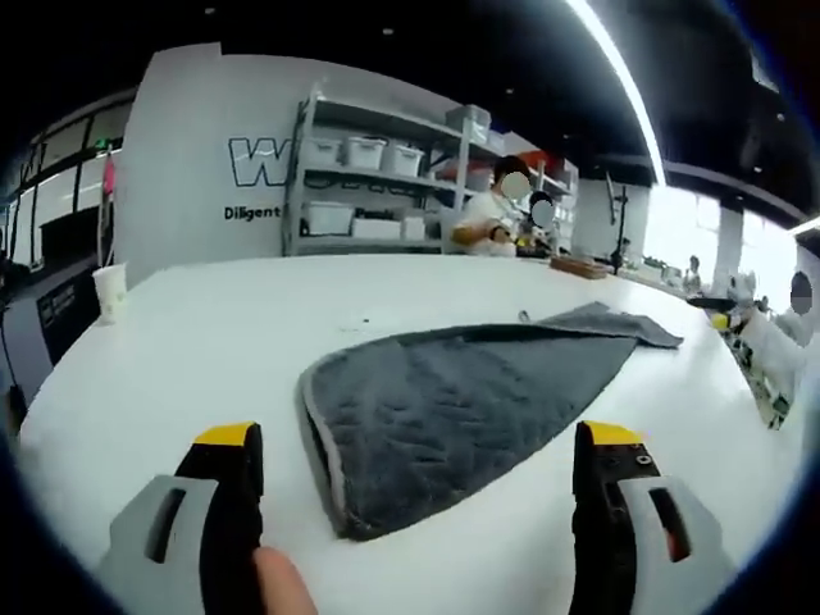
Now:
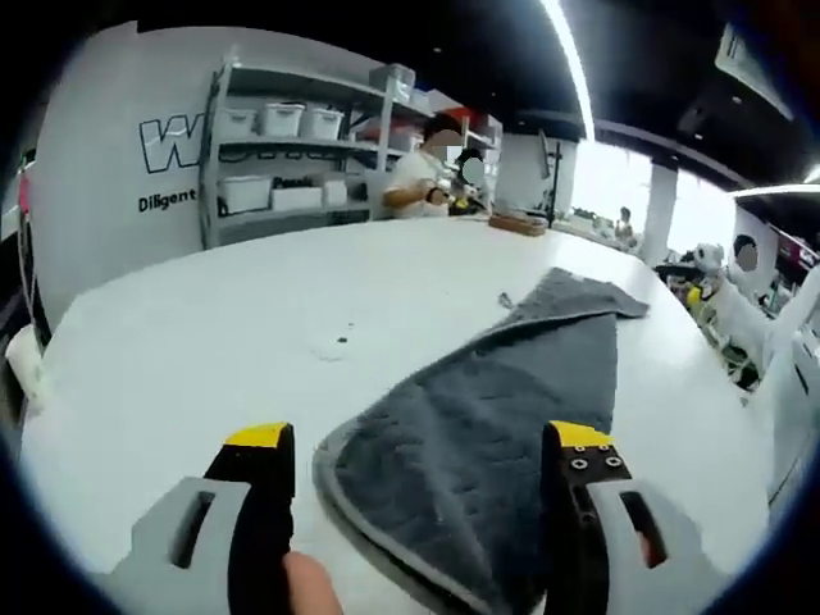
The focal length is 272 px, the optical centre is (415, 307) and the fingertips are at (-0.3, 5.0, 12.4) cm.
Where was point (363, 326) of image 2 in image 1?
[387, 314]
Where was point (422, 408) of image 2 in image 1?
[400, 355]
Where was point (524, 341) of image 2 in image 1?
[517, 342]
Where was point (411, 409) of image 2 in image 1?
[391, 353]
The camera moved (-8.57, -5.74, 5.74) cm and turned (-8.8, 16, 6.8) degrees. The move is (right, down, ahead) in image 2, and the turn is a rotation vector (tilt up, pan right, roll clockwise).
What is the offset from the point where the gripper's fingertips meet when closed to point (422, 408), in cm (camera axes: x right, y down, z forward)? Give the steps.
In image 1: (400, 355)
Lens distortion: small
Corrected for the turn = (400, 355) rotated by (8.8, -16, -6.8) degrees = (325, 320)
Shift in x = 325 - 422 = -97 px
Pixels from centre = 325 - 415 = -90 px
Depth = (focal length * move right - pixels from centre * move ahead) / shift = (272 * (-8.57) - (-90) * 5.74) / (-97) = (-2331.04 - (-516.6)) / (-97) = -1814.44 / (-97) = 18.7 cm
Right of the camera ≈ 0.5 cm
Down from the camera ≈ 7.3 cm
Offset = (right, down, depth) - fingertips = (0.5, 7.3, 18.7) - (-0.3, 5.0, 12.4) = (0.8, 2.3, 6.3) cm
Between the fingers? no
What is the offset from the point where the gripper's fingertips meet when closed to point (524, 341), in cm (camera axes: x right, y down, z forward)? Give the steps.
In image 1: (517, 342)
Lens distortion: small
Corrected for the turn = (517, 342) rotated by (8.8, -16, -6.8) degrees = (437, 292)
Shift in x = 437 - 524 = -87 px
Pixels from centre = 437 - 415 = 22 px
Depth = (focal length * move right - pixels from centre * move ahead) / shift = (272 * (-8.57) - 22 * 5.74) / (-87) = (-2331.04 - 126.28) / (-87) = -2457.32 / (-87) = 28.2 cm
Right of the camera ≈ 12.1 cm
Down from the camera ≈ 3.8 cm
Offset = (right, down, depth) - fingertips = (12.1, 3.8, 28.2) - (-0.3, 5.0, 12.4) = (12.4, -1.2, 15.8) cm
Between the fingers? no
